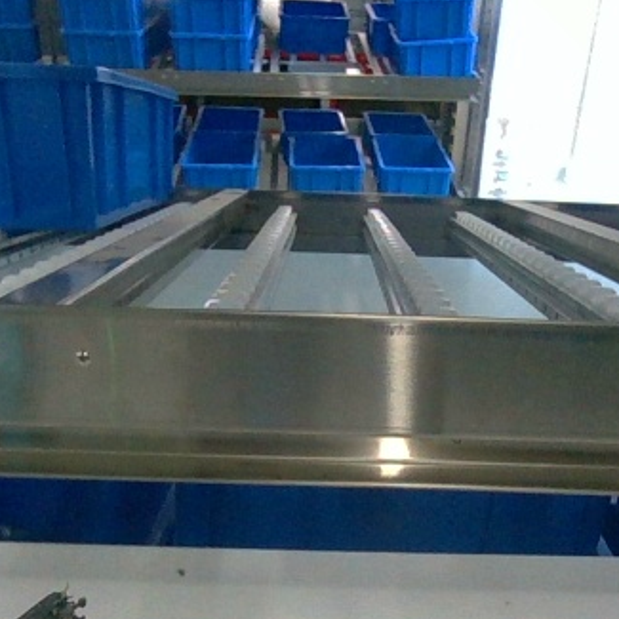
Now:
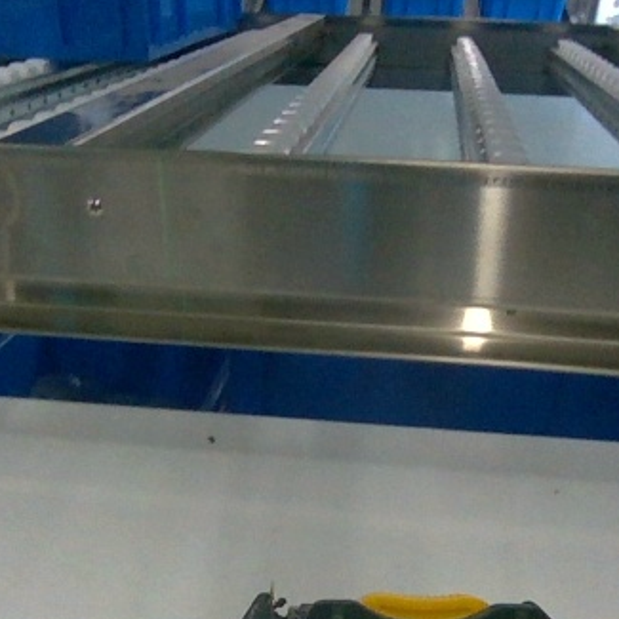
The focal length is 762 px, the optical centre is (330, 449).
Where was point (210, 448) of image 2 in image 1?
[180, 580]
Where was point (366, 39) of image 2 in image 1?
[287, 210]
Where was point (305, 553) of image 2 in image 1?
out of view
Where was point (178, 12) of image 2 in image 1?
[119, 186]
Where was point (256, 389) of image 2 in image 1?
[202, 528]
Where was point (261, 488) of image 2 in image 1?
[233, 615]
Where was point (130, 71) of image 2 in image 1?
[74, 238]
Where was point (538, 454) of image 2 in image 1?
[486, 570]
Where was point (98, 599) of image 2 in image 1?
out of view
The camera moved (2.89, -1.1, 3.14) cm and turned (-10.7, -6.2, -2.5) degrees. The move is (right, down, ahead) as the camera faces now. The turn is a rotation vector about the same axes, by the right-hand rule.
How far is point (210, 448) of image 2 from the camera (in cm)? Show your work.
Match in image 1: (180, 580)
Lens distortion: small
Corrected for the turn = (180, 580) rotated by (10.7, 6.2, 2.5) degrees = (264, 431)
Shift in x = 264 − 210 = 54 px
Pixels from centre = 264 − 330 = -66 px
Depth = (focal length × move right − pixels from centre × move ahead) / shift = (762 × 2.89 − (-66) × 3.14) / 54 = (2202.18 − (-207.24)) / 54 = 2409.42 / 54 = 44.6 cm
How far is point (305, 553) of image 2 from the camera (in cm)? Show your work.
Match in image 1: out of view, so can't triangulate
Estimated depth ≈ 39.8 cm
